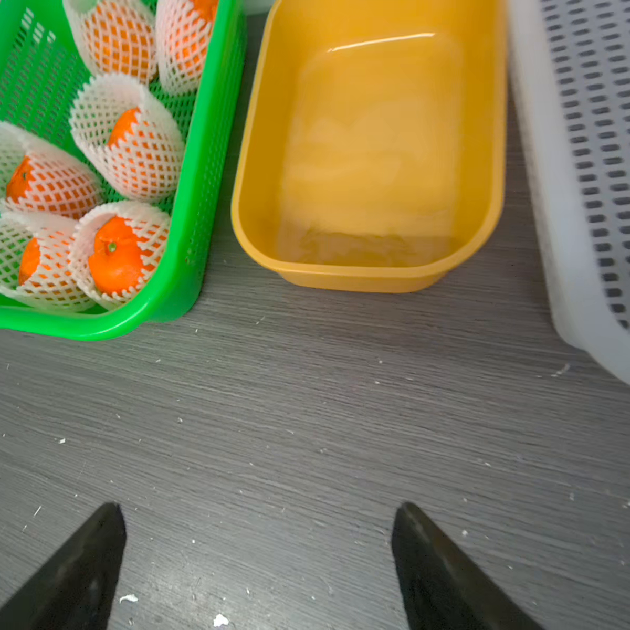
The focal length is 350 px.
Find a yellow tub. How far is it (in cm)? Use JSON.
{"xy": [367, 191], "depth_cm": 28.9}
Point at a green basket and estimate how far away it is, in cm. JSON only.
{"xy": [28, 73], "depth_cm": 35.9}
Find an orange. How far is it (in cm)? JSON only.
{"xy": [115, 261], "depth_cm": 25.2}
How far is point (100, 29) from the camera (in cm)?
33.2
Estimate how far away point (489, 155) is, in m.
0.209
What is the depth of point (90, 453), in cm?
31.1
